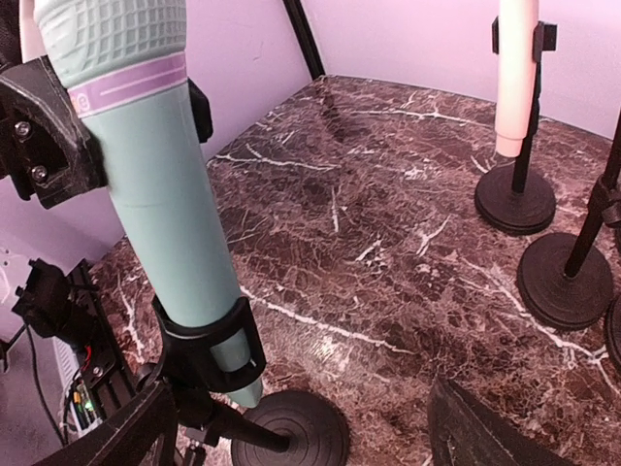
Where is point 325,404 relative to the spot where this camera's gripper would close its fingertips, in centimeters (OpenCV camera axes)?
(2.2, 10.5, 18.5)

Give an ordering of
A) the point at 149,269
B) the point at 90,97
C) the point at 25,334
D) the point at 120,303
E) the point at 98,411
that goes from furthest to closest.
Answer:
1. the point at 25,334
2. the point at 120,303
3. the point at 98,411
4. the point at 149,269
5. the point at 90,97

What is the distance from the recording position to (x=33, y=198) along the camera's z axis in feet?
1.560

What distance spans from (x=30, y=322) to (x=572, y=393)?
623mm

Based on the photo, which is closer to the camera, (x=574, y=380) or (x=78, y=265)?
(x=574, y=380)

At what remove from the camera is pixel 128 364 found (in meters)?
0.385

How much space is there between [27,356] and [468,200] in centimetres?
79.1

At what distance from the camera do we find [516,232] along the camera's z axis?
32.7 centimetres

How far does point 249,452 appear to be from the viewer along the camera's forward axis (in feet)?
0.862

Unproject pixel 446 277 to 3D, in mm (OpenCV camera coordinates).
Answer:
(156, 46, 332)

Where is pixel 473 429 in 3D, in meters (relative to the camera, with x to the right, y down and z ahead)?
(0.043, 0.049, 0.065)

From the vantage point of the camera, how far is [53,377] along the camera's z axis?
1.326 ft

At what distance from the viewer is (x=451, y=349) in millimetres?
280

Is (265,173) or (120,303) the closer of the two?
(120,303)

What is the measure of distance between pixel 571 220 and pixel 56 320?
670 millimetres

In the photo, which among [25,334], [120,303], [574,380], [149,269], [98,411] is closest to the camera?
[149,269]

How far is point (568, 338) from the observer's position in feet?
0.783

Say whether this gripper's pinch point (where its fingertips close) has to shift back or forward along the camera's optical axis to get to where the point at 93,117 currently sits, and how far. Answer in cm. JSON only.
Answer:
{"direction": "back", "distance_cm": 2.1}

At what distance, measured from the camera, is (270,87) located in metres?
0.745

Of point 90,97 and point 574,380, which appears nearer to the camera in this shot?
point 90,97

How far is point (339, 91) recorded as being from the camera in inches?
26.84

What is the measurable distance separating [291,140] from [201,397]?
1.713 feet

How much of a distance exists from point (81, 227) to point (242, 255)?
37.7 centimetres

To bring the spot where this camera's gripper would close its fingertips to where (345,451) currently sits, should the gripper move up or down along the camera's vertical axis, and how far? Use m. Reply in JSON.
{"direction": "down", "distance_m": 0.139}

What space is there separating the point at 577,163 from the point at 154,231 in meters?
0.523

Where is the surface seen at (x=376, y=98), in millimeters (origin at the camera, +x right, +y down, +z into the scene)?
(150, -269, 613)

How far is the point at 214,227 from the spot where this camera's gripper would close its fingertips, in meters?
0.063
